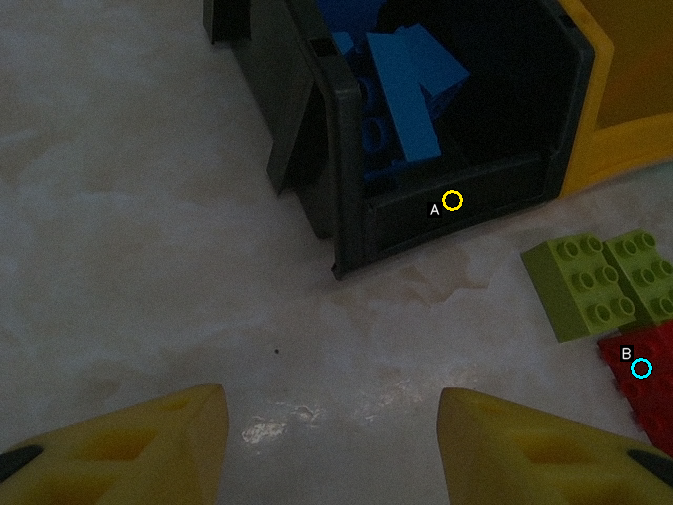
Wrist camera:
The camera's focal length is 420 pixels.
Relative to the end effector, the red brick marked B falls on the right.
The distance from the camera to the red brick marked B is 19.1cm.
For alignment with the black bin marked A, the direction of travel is right.
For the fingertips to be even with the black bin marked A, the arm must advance 8.9cm.
